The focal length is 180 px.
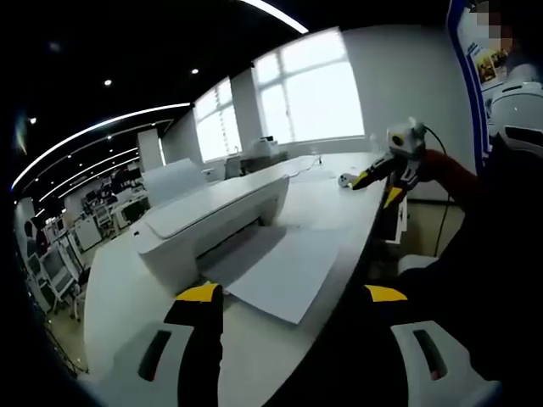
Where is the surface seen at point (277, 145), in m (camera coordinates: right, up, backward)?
(-0.159, 0.927, -2.672)

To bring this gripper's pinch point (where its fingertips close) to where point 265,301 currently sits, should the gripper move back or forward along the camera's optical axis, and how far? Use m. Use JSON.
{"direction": "forward", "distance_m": 0.108}

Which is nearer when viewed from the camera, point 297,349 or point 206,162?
point 297,349

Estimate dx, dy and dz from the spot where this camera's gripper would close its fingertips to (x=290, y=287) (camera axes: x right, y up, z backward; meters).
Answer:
(0.007, -0.072, -0.123)

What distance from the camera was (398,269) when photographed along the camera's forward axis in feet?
1.365

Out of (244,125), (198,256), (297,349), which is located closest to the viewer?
(297,349)

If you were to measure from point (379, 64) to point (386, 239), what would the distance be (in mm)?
2373

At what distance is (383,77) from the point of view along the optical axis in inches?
63.62

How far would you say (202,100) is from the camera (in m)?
3.621

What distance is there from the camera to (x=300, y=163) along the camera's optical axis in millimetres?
1647

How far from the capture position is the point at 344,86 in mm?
1992

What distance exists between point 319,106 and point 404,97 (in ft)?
4.079

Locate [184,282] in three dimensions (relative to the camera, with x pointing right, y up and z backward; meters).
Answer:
(-0.211, -0.159, -0.299)

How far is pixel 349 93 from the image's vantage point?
199.9cm

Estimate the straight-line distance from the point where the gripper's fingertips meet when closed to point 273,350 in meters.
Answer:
0.160

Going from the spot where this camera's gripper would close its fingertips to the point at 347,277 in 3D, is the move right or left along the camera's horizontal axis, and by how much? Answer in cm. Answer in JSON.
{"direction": "right", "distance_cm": 11.1}

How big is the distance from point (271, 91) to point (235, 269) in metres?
3.074

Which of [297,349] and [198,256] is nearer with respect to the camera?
[297,349]

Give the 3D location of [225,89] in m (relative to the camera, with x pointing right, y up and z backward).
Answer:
(-1.342, 2.504, -3.121)

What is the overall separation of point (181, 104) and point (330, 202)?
479.0 cm

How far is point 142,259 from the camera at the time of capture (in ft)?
0.675

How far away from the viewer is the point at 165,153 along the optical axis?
5.578 metres

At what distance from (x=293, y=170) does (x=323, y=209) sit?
0.793 metres

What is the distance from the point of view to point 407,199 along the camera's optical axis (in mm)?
2156

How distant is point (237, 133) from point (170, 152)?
385.6cm

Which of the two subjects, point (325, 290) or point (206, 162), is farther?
point (206, 162)

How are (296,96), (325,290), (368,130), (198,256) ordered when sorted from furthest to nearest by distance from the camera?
(296,96) > (368,130) > (198,256) > (325,290)
